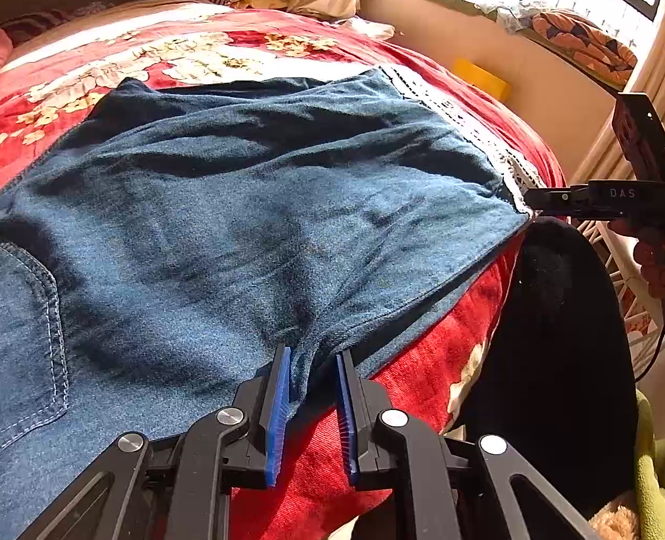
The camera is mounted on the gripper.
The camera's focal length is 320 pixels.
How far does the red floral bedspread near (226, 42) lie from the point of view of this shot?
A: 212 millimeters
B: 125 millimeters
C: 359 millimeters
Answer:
C
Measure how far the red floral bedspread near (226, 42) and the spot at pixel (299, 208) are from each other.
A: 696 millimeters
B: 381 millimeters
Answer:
B
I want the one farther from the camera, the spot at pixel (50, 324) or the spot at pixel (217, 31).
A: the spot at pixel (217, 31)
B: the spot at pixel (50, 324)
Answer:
A
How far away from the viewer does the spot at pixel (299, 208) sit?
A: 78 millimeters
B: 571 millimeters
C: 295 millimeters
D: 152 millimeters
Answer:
D
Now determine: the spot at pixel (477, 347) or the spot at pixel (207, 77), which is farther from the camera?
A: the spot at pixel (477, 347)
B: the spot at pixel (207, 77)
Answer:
B
